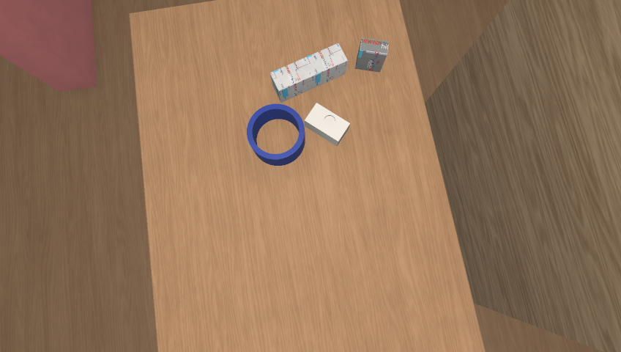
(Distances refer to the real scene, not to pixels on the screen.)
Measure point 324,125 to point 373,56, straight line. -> 14.2cm
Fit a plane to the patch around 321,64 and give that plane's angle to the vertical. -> 90 degrees
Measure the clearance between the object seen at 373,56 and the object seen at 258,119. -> 14.4cm
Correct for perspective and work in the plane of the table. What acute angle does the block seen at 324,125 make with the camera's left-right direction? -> 33 degrees
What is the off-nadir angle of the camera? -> 11 degrees
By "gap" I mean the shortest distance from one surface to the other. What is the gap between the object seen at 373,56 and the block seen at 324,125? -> 10.3cm
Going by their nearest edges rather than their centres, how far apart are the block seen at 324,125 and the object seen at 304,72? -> 3.7cm
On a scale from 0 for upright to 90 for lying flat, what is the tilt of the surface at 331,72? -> 0 degrees
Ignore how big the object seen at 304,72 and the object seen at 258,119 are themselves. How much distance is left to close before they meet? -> 2.1cm
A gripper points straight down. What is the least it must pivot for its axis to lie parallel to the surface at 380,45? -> 90 degrees
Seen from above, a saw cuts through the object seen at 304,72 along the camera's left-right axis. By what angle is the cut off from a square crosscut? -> 65 degrees
